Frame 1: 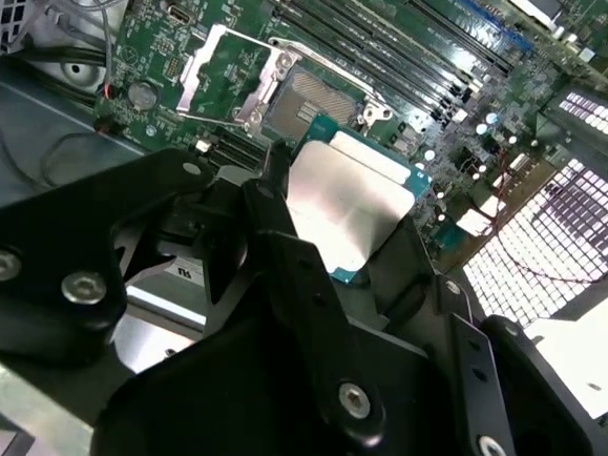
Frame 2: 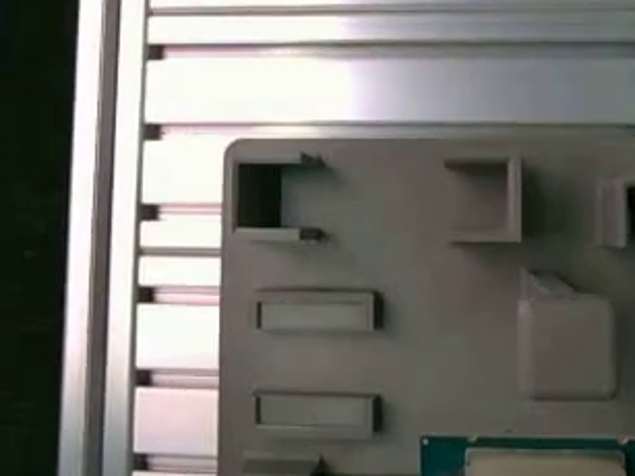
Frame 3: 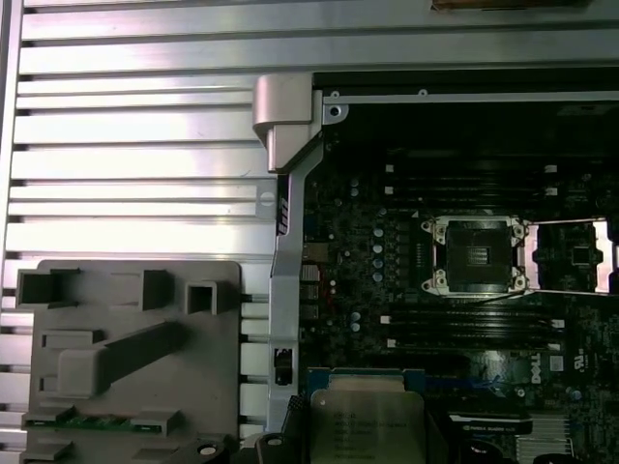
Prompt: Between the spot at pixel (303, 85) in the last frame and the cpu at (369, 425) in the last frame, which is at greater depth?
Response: spot at pixel (303, 85) in the last frame

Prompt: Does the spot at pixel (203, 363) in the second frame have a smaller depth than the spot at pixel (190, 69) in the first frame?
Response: no

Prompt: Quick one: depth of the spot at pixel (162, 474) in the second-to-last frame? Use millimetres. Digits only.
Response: 426

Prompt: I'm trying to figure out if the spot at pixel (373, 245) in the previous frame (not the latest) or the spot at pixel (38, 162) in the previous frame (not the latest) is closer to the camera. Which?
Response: spot at pixel (373, 245) in the previous frame (not the latest)

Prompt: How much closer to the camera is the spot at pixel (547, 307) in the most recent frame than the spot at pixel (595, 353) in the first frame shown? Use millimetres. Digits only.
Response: 162

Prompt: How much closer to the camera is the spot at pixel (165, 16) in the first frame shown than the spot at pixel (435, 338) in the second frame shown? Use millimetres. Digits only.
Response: 110

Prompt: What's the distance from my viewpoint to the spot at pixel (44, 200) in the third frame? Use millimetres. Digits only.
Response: 405

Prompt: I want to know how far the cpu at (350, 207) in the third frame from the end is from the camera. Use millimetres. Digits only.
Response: 153

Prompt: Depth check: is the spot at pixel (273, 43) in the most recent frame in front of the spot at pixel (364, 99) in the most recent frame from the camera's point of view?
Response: no

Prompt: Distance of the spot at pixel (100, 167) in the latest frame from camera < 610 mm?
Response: yes

